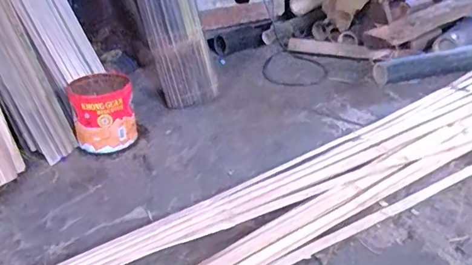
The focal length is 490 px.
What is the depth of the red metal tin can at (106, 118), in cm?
125.1
